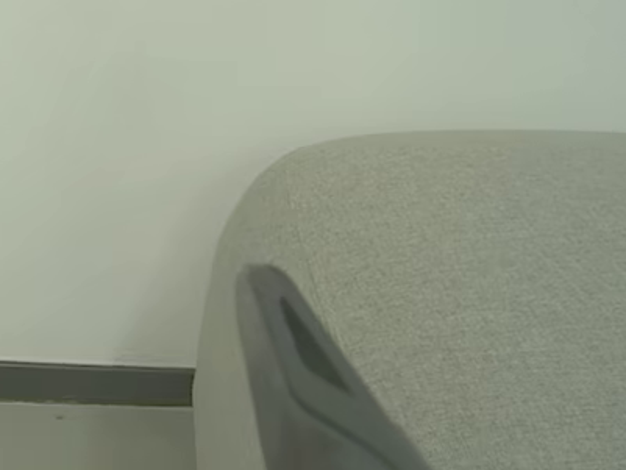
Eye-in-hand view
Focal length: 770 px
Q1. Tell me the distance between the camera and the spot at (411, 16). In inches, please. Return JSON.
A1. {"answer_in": 23.1}

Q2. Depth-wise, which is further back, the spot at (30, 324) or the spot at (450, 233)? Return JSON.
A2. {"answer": "spot at (30, 324)"}

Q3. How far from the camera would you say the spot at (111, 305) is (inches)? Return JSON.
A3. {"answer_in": 27.0}

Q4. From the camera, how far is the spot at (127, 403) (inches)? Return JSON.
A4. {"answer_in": 29.3}

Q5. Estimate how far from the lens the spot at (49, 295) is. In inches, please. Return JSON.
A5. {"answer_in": 26.4}

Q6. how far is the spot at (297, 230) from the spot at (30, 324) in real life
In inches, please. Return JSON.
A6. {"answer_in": 13.7}

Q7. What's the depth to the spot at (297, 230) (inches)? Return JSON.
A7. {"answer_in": 18.1}

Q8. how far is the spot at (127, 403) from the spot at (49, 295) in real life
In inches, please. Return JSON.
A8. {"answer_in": 5.8}

